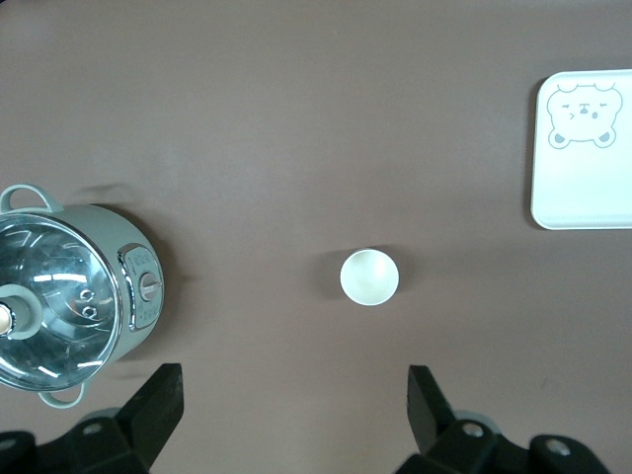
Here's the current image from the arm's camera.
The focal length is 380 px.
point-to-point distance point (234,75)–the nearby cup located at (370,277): 0.36 metres.
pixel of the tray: (583,188)
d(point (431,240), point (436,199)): 0.06 metres.
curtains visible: No.
